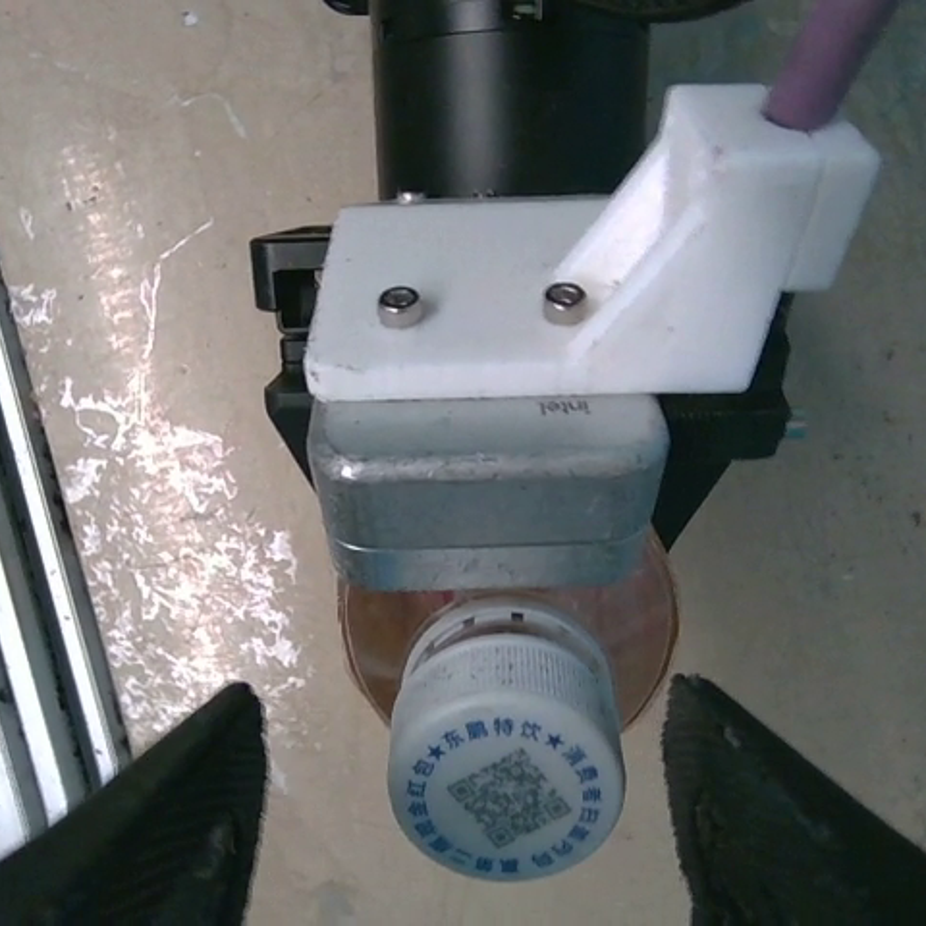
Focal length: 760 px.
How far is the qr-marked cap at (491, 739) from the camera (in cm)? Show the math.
True size ≈ 2.8 cm
Opposite edges: (392, 739), (618, 739)
Size in the image = 618 − 392 = 226 px
Depth = focal length × true size / size in the image = 760 × 2.8 / 226 = 9.4 cm
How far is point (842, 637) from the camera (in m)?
0.283
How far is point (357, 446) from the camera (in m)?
0.084
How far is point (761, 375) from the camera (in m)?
0.093
